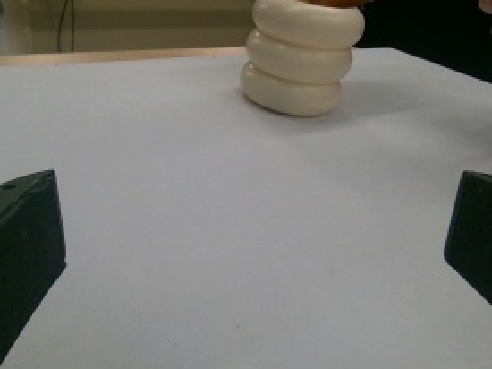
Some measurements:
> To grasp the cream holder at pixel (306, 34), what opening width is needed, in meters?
0.096
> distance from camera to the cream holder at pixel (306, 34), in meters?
0.330
